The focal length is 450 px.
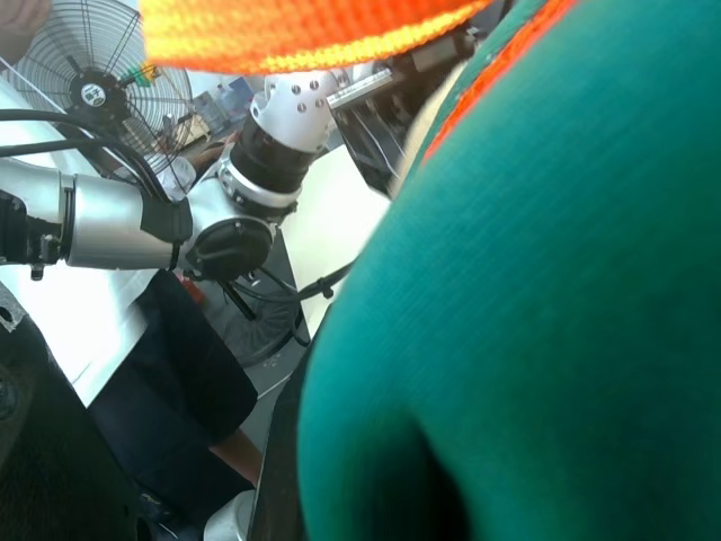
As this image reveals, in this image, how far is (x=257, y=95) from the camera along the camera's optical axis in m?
0.279

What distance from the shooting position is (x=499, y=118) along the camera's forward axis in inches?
2.10

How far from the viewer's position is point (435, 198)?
0.054 m

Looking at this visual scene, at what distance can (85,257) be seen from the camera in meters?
0.295

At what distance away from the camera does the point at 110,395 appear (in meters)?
0.592

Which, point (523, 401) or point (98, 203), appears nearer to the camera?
point (523, 401)

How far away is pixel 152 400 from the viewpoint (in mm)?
638

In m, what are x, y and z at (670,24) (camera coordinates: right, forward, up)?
(0.034, 0.047, 0.027)

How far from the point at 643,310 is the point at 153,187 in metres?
0.337

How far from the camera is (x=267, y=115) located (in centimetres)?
27.7

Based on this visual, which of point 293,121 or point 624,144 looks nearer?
point 624,144

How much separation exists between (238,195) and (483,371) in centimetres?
28.4

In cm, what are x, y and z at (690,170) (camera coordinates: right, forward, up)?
(3.6, 4.8, 1.1)

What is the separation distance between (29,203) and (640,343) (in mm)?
321

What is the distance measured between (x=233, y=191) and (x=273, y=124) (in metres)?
0.060

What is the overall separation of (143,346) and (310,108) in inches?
20.64

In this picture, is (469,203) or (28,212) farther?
(28,212)

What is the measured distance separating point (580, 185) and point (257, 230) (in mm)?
294

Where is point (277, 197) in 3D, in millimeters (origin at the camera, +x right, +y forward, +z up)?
(-55, 316, 51)

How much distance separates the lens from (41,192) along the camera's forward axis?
273mm

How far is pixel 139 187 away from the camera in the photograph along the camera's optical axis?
31.8cm
